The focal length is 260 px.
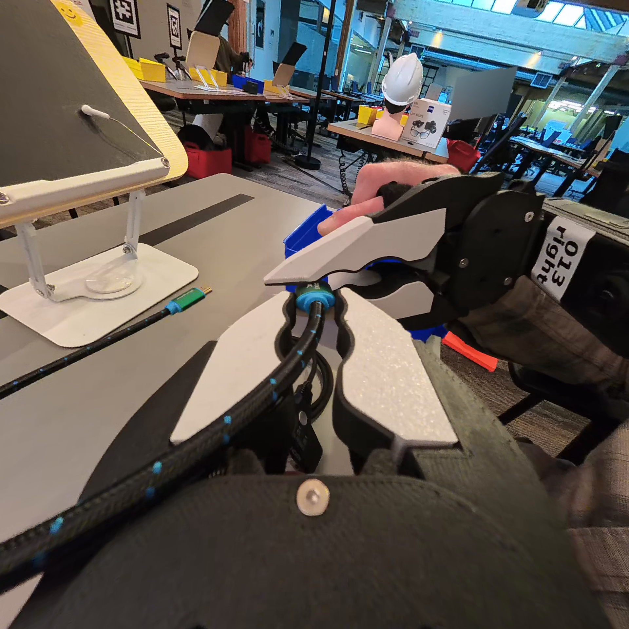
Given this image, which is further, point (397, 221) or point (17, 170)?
point (17, 170)

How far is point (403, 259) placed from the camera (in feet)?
0.484

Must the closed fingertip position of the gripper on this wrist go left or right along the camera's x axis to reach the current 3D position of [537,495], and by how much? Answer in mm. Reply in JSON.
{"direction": "right", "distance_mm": 44}

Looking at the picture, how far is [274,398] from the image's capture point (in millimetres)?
73

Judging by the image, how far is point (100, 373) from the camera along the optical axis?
1.036ft

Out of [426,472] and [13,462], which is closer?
[426,472]

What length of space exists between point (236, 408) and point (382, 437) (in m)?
0.037

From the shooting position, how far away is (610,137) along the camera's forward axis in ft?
9.889

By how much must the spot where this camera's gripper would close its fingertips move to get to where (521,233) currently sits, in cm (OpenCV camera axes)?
(11.9, -3.6, 1.0)

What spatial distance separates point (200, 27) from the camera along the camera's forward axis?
1.931 metres

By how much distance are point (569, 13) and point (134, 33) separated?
706.0cm

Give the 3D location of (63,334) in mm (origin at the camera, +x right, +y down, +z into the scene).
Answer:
(-324, 26, 341)

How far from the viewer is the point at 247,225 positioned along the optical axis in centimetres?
65.7

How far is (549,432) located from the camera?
1215 millimetres

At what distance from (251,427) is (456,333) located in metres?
0.338

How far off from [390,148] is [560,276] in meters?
1.781

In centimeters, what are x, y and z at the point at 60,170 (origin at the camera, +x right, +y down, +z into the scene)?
(-27.0, -15.3, 28.0)

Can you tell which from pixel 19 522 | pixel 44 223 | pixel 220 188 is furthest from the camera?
pixel 44 223

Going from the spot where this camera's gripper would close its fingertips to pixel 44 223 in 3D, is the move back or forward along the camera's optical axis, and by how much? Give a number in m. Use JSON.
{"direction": "forward", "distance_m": 1.476}

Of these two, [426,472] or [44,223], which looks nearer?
[426,472]

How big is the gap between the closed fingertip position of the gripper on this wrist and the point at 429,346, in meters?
0.377

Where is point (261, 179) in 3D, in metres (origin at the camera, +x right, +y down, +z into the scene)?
(-0.602, -1.546, 3.019)

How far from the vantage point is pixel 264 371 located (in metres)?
0.081

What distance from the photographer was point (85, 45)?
13.46 inches

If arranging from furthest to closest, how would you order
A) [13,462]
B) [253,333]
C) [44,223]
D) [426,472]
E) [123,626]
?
1. [44,223]
2. [13,462]
3. [253,333]
4. [426,472]
5. [123,626]

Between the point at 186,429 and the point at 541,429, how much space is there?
5.424ft

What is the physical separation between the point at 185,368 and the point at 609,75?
27.649ft
